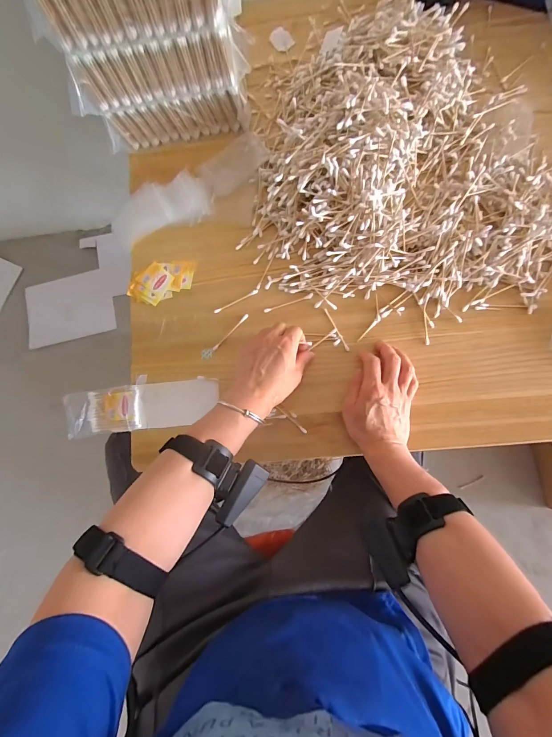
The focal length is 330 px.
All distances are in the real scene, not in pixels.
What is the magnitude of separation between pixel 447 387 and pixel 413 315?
0.360 ft

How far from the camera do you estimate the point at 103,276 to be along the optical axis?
1.114 metres

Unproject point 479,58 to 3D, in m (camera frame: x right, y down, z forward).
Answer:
(0.320, -0.488, 0.515)

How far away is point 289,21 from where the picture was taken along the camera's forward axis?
554 millimetres

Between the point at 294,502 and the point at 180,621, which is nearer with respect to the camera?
the point at 180,621

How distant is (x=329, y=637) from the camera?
329mm

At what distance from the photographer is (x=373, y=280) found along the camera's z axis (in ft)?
1.490

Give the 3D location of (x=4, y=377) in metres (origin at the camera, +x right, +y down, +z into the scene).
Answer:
(-0.998, 0.032, 1.201)

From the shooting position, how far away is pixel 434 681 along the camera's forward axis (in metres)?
0.335

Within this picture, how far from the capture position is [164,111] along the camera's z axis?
48.3 centimetres

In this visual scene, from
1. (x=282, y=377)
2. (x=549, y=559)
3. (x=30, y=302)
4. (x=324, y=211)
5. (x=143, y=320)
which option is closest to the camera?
(x=282, y=377)

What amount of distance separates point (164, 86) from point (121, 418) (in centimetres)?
46.6

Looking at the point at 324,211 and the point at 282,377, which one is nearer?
the point at 282,377

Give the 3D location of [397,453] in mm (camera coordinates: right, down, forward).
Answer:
(140, 98, 377)

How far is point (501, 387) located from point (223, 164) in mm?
525

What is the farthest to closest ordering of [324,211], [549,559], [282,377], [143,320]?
[549,559] → [143,320] → [324,211] → [282,377]

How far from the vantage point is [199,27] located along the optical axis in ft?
1.267

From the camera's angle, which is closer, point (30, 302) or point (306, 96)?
point (306, 96)

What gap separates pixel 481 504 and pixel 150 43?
1.163m

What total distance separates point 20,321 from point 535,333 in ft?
4.738

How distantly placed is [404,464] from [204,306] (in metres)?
0.347

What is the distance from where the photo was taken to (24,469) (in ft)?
3.729

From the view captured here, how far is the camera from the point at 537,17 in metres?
0.517
